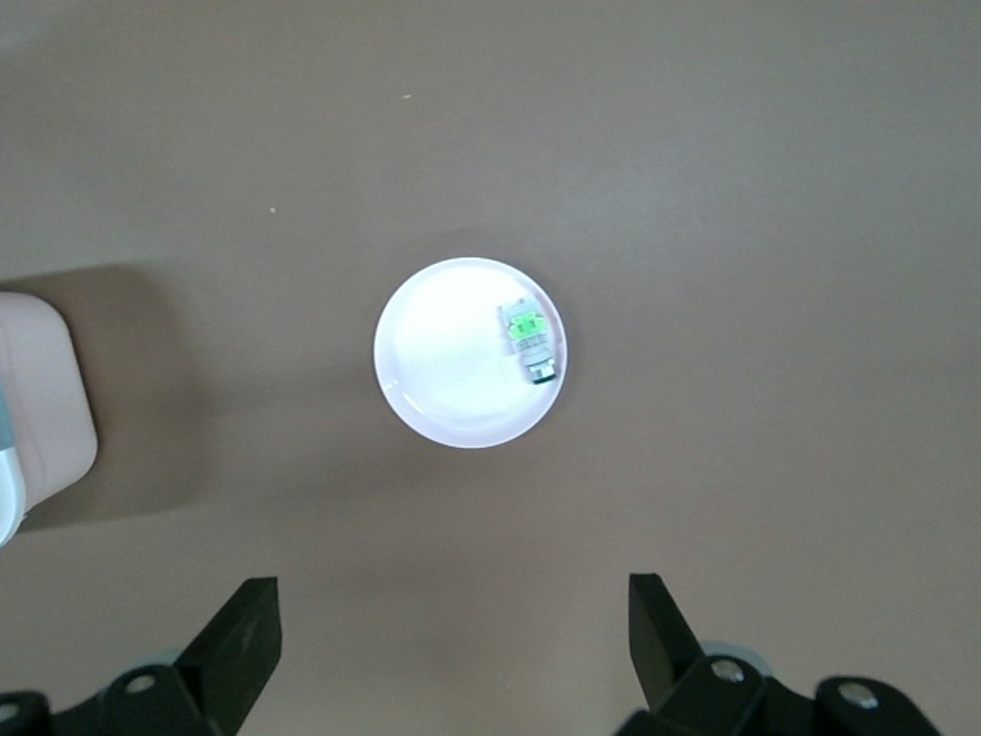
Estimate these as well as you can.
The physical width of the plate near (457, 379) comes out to 184 mm.
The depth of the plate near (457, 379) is 588 mm.
